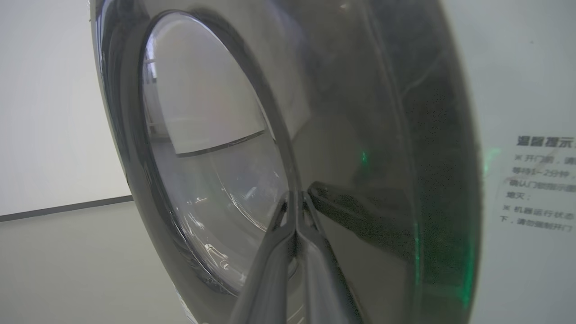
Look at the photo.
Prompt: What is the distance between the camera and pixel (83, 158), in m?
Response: 1.051

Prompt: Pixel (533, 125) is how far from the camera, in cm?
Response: 8.9

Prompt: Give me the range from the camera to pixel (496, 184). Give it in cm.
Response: 10.2

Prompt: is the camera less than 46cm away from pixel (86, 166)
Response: No

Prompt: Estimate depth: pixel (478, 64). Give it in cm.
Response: 9.5

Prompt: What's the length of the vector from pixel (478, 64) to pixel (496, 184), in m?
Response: 0.057

